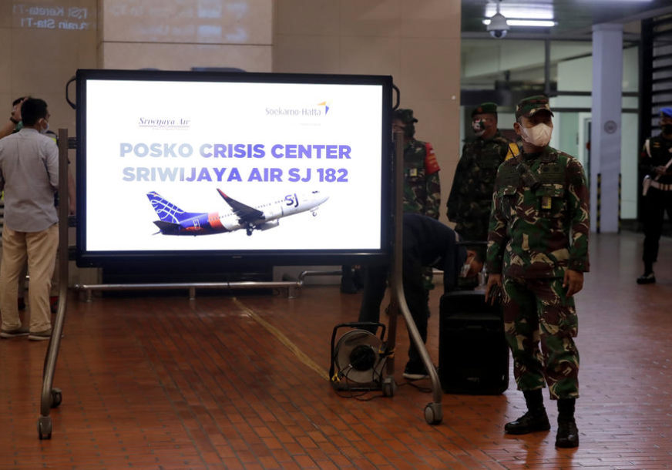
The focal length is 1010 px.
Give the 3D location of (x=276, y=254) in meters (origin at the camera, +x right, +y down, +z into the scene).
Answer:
(-0.39, 0.13, 6.56)

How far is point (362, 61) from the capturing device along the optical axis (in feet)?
40.3

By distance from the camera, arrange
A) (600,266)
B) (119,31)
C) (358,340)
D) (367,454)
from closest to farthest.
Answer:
1. (367,454)
2. (358,340)
3. (119,31)
4. (600,266)

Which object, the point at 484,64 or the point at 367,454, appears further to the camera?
the point at 484,64

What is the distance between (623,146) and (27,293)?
1526cm

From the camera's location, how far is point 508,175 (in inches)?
220

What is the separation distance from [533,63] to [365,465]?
18626 millimetres

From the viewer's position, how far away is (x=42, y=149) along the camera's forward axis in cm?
827

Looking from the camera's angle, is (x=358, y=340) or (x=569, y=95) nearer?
(x=358, y=340)

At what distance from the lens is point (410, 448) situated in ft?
17.6

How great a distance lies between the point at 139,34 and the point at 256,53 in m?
1.31

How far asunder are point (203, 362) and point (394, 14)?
249 inches

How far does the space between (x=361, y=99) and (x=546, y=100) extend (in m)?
1.48

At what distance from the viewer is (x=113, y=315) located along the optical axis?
387 inches

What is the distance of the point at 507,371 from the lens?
21.7 feet

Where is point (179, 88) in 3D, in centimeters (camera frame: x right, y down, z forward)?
(-99, -93, 640)

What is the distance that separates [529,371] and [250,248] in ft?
6.57

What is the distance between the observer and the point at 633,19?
65.9ft

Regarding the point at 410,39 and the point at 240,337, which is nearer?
the point at 240,337

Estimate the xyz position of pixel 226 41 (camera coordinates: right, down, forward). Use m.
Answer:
(-1.23, -2.18, 11.42)

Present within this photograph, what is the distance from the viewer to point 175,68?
446 inches

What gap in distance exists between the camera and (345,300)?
11039 millimetres

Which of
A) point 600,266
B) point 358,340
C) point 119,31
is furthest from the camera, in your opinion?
point 600,266
